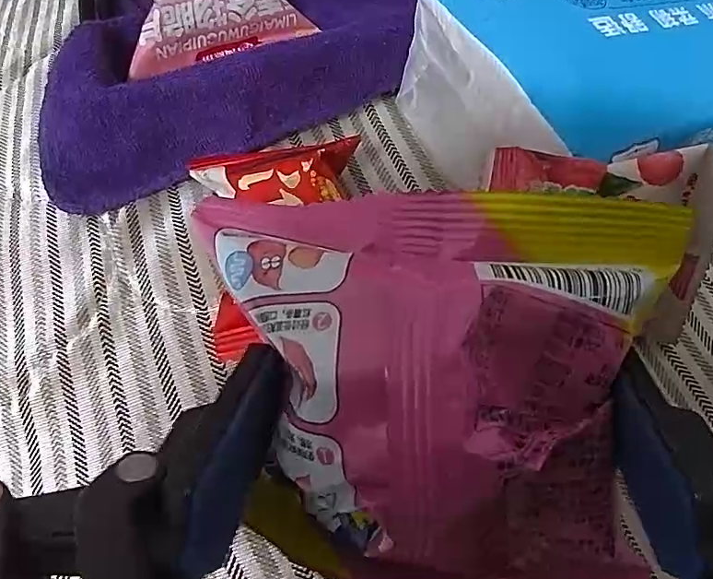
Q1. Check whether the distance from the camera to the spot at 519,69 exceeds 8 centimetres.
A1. Yes.

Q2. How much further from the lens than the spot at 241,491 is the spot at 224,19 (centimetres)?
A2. 9.2 centimetres.

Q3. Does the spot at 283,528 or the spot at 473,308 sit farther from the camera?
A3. The spot at 283,528.

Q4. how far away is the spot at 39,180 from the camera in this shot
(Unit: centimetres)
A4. 18.9 centimetres.

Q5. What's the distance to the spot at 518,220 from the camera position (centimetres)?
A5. 10.7 centimetres.

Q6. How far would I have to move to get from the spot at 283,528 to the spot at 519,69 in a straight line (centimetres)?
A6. 12.6 centimetres.

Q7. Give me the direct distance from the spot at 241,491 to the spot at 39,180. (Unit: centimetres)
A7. 15.7 centimetres.

